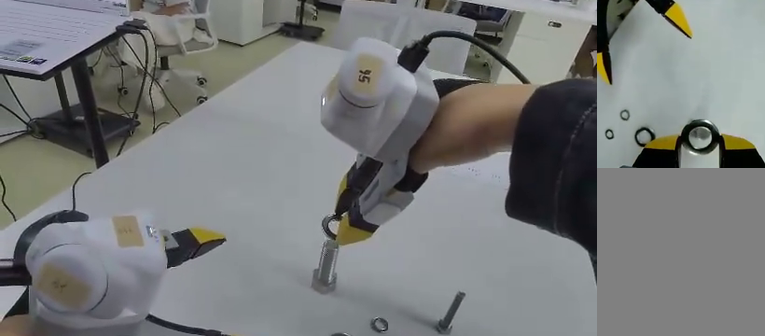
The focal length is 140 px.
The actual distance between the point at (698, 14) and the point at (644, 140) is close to 0.269 m.
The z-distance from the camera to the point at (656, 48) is 0.254 m.
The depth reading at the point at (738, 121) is 0.225 m.
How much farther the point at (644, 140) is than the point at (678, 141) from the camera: 0.115 m.
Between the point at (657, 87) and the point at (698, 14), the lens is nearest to the point at (657, 87).
